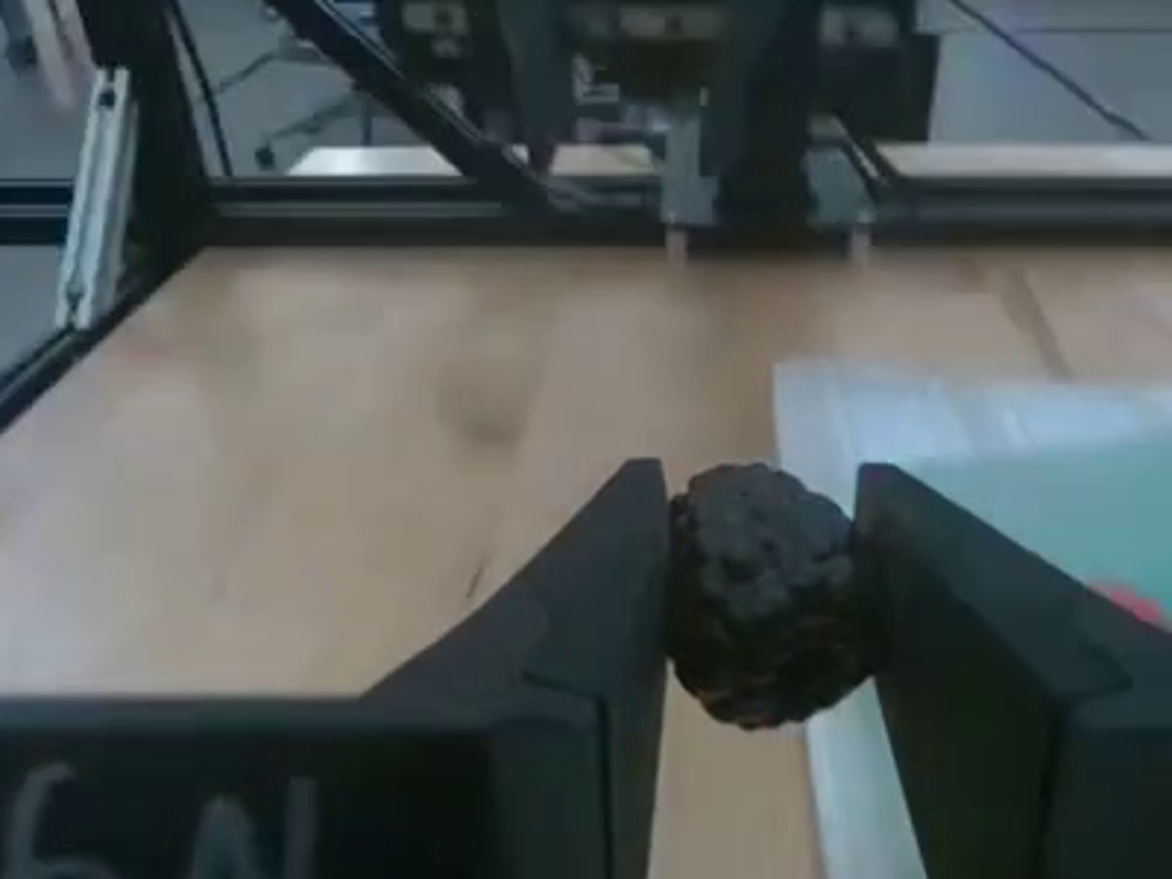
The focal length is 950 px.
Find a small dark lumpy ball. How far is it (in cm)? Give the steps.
Pixel: (760, 593)
Endpoints: (770, 467), (770, 728)
Span in pixels = 728 - 467 = 261 px
Real span ≈ 2.7 cm
Distance = focal length × real span / span in pixels = 950 × 2.7 / 261 = 9.8 cm
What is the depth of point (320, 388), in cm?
44.1
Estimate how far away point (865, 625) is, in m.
0.093
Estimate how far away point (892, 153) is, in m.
0.665
